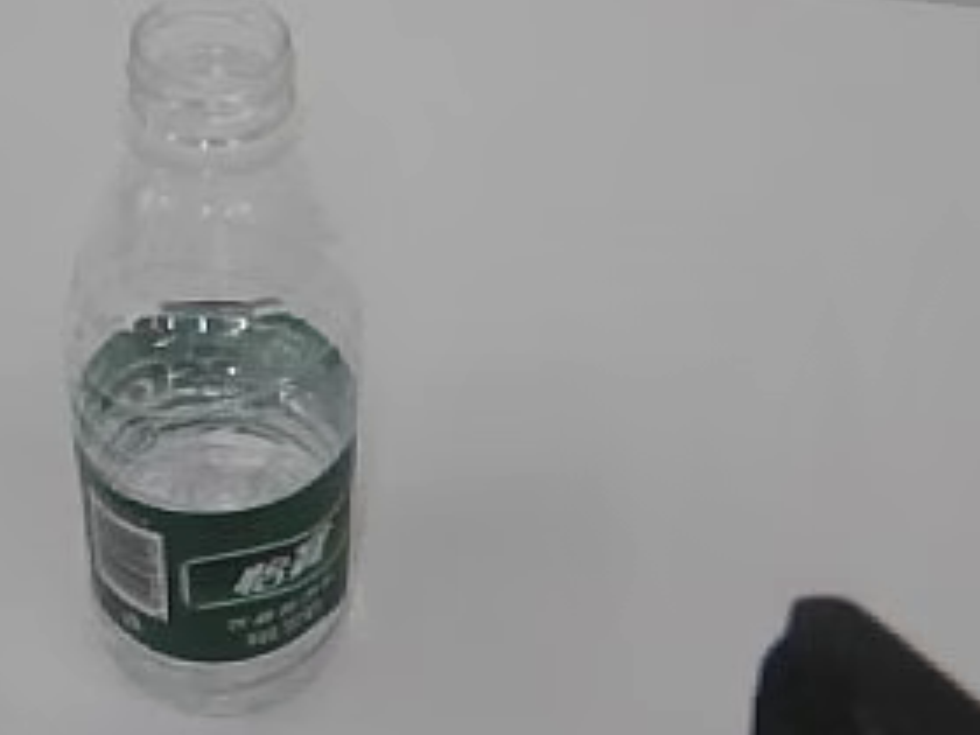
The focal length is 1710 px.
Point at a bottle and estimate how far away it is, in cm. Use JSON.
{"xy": [215, 383], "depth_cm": 32.8}
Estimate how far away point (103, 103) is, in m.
0.56
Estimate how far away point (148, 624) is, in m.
0.37
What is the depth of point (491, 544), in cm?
43.3
